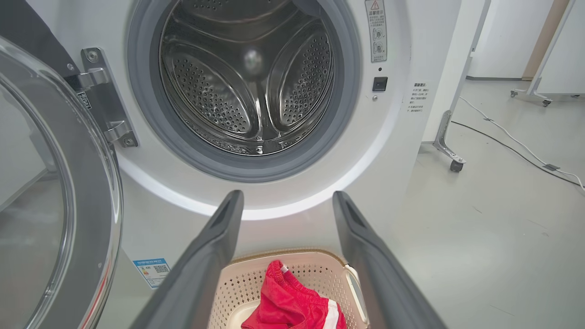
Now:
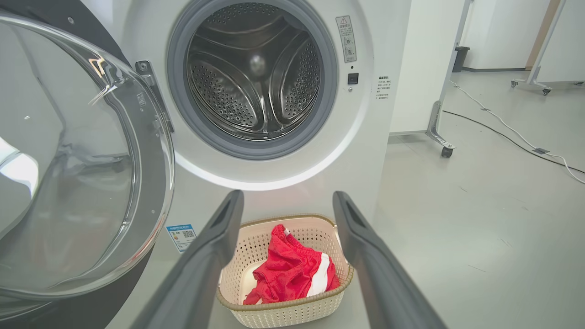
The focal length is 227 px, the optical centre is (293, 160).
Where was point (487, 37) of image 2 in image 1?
[486, 45]
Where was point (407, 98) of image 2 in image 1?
hidden
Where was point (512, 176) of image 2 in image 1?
[527, 196]
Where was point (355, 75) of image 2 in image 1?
[383, 79]
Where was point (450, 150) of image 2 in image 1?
[461, 164]
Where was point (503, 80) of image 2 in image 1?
[501, 89]
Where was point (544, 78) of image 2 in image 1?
[544, 89]
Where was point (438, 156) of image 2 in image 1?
[446, 171]
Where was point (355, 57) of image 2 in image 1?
[385, 56]
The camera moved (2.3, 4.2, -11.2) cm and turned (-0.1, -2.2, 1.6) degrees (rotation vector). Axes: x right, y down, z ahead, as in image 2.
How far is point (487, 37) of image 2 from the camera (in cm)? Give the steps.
In image 1: (486, 45)
Lens distortion: too large to triangulate
Depth by eye ≈ 266.9 cm
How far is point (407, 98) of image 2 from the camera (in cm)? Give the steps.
In image 1: hidden, so can't triangulate
Depth by eye ≈ 107.2 cm
